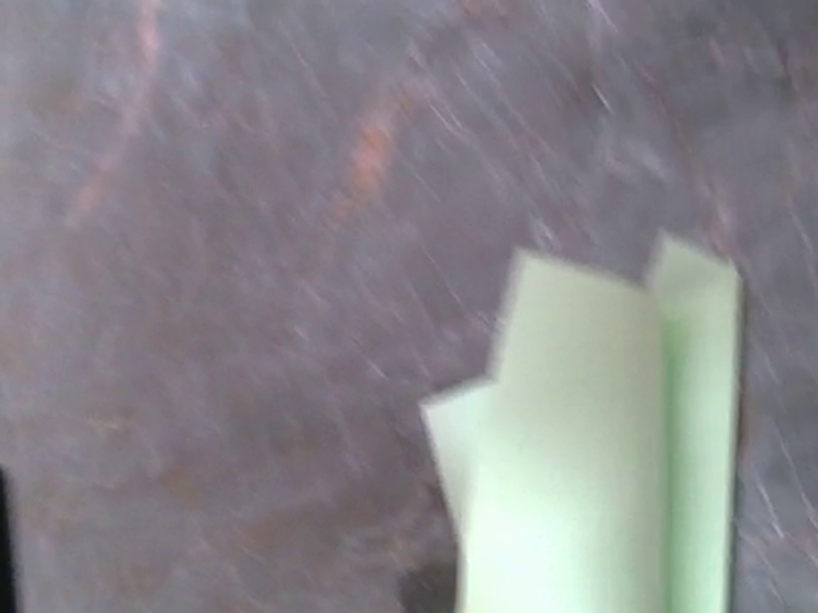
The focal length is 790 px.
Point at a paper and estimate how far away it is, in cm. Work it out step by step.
Position in the image: (569, 458)
Opposite edges: (464, 558), (725, 558)
Apparent span = 725 - 464 = 261 px
Physical span ≈ 4.3 cm
Depth = focal length · physical span / apparent span = 790 · 4.3 / 261 = 13.0 cm
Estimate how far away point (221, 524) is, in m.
0.247
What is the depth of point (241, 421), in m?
0.229
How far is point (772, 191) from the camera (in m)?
0.113
